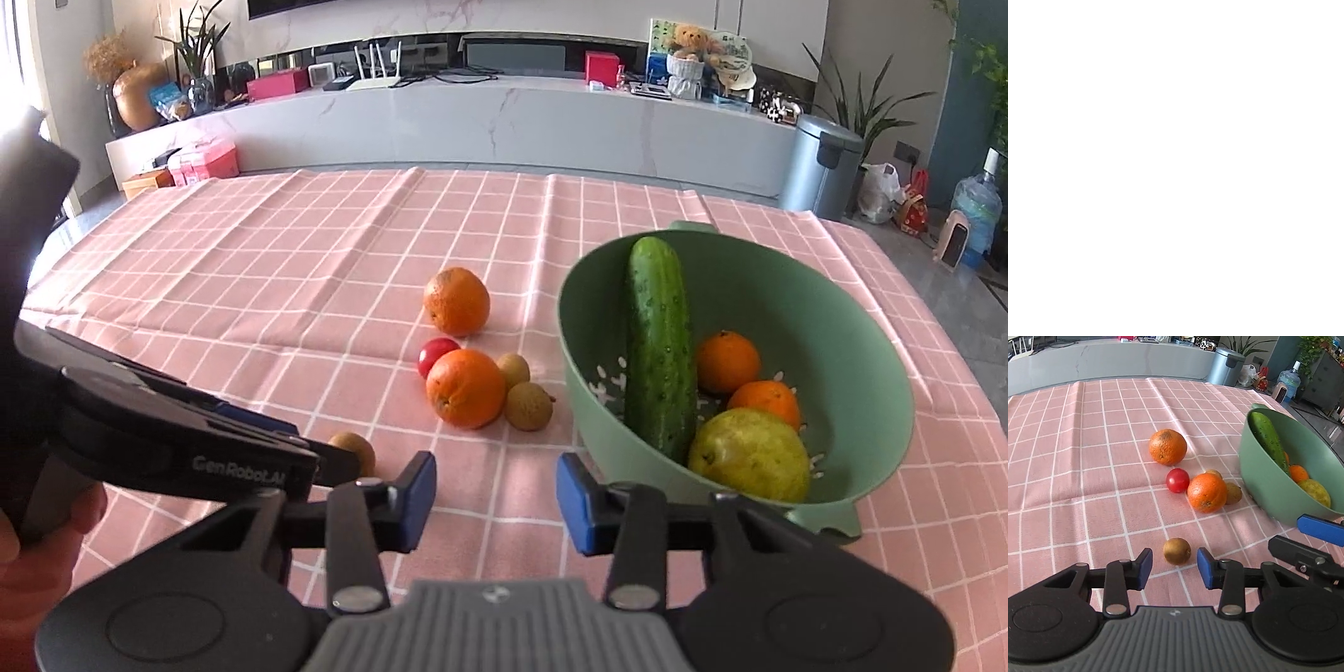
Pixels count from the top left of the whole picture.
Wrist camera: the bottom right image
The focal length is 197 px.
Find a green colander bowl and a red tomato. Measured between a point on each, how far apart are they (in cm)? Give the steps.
Green colander bowl: pixel (1261, 476), depth ~ 19.8 cm
Red tomato: pixel (1177, 480), depth ~ 21.6 cm
Gap in the image plane ~ 9.2 cm
Depth gap = 21.6 - 19.8 = 1.8 cm
Straight-line distance = sqrt(gap in the image plane**2 + depth gap**2) = sqrt(9.2**2 + 1.8**2) = 9.4 cm
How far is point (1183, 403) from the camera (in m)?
0.363
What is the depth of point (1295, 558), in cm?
11.4
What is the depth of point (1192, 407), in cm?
36.0
